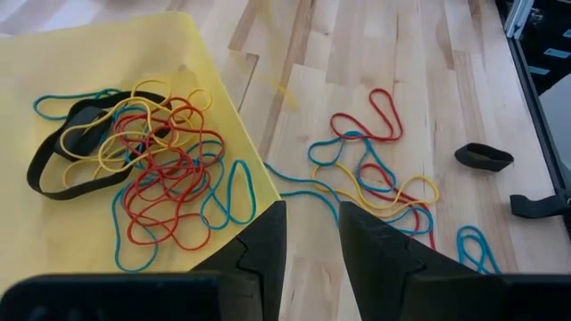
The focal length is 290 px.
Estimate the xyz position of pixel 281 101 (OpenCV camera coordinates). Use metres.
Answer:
(-0.008, -0.072, 0.335)

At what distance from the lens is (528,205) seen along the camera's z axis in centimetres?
28.6

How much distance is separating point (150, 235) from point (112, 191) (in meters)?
0.056

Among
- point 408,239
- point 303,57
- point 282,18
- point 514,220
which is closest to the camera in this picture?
point 408,239

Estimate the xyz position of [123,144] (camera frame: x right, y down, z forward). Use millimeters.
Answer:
(-149, -18, 261)

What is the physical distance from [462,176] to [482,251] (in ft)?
0.261

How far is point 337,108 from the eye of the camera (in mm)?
340

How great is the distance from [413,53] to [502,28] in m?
0.194

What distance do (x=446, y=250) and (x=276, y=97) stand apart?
0.775ft

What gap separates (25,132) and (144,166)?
0.125m

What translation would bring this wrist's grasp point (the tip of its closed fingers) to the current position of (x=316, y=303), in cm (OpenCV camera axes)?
(1.3, 9.5, 12.4)

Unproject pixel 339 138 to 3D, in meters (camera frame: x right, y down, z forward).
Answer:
(0.056, -0.027, 0.317)

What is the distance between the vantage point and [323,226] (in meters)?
0.266

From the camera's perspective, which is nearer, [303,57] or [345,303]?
[345,303]

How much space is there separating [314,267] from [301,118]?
0.161 metres

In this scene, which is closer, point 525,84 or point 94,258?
point 94,258

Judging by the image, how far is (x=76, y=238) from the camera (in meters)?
0.234

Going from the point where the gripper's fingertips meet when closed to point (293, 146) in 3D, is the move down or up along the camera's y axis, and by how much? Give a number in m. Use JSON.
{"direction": "up", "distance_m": 0.037}

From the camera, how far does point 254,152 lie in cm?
22.3

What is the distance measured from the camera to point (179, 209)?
25.5 centimetres

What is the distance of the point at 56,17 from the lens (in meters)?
0.360

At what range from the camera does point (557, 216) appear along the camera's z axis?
300 mm

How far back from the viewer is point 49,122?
0.929ft

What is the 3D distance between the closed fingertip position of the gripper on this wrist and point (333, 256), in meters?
0.160

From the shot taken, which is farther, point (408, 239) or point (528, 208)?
point (528, 208)

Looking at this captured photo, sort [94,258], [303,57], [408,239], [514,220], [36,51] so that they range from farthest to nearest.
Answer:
1. [303,57]
2. [514,220]
3. [36,51]
4. [94,258]
5. [408,239]

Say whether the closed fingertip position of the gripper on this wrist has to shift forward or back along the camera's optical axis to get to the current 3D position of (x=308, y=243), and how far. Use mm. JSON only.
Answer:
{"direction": "forward", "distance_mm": 147}
